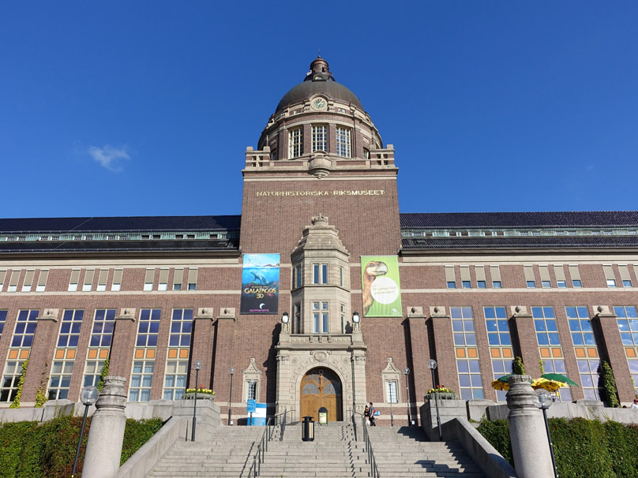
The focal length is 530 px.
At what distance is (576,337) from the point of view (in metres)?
35.9

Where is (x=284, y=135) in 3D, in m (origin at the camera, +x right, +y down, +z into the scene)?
(-3.09, -9.34, 47.93)

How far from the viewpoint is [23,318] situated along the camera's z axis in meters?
37.4

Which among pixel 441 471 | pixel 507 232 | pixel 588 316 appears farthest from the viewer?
pixel 507 232

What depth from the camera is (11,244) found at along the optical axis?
139ft

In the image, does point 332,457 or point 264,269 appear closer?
point 332,457

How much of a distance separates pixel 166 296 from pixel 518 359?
959 inches

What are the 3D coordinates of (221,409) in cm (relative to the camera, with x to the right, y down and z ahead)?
(-610, 1070, 3337)

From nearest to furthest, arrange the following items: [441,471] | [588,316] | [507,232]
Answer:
[441,471], [588,316], [507,232]

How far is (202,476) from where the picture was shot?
18.3 meters

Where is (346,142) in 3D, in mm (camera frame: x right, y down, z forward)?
(2433, -8640, 47597)

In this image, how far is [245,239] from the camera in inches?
1560

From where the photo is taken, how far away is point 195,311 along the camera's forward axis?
37.3m

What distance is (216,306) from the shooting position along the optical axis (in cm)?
3733

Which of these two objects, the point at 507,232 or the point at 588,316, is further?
the point at 507,232

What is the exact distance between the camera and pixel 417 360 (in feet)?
113

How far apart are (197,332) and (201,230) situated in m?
11.1

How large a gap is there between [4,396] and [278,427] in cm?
1991

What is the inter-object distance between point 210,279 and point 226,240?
181 inches

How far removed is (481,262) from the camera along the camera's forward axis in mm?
38830

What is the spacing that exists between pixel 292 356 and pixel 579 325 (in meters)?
19.7

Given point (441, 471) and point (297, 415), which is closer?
point (441, 471)

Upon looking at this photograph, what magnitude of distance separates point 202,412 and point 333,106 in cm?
3170
